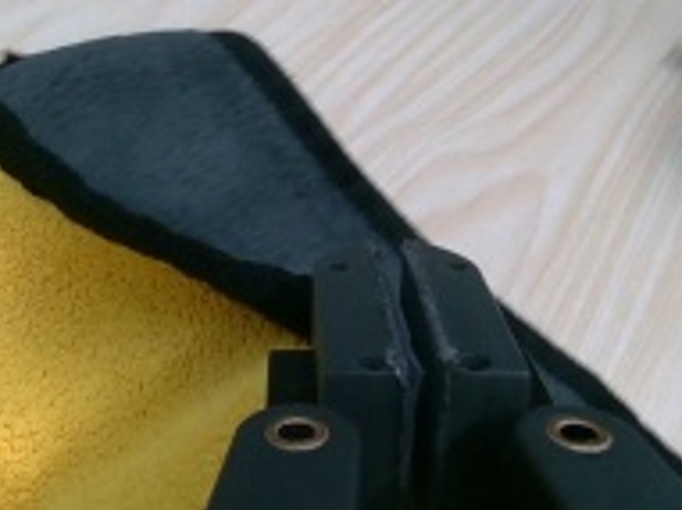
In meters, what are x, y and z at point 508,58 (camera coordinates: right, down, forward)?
(0.065, -0.076, 0.303)

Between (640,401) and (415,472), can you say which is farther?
(640,401)

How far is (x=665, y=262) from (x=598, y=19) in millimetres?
135

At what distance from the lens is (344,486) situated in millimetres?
65

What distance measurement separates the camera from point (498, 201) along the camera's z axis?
25.1cm

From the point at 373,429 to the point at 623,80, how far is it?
11.11 inches

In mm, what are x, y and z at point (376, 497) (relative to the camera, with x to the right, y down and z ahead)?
(4, 26, 82)

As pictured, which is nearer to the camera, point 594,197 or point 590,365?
point 590,365

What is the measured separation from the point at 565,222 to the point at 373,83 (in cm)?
7.9

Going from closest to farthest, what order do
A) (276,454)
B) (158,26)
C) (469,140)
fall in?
1. (276,454)
2. (158,26)
3. (469,140)

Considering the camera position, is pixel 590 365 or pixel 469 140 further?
pixel 469 140

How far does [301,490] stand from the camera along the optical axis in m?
0.064

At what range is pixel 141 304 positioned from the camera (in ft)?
0.587

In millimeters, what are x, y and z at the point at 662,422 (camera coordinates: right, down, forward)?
(90, 47, 219)

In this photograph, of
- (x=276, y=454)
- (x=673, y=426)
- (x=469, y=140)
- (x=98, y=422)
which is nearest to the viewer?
(x=276, y=454)

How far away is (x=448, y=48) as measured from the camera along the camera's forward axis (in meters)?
0.293

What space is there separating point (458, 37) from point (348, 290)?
226 millimetres

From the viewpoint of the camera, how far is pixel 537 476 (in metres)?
0.068

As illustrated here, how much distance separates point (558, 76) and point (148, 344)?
206 millimetres

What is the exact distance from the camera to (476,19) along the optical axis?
1.022ft

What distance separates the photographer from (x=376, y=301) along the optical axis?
9.4 cm

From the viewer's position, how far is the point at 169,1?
0.822 feet

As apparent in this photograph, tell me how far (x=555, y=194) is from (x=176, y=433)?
157mm
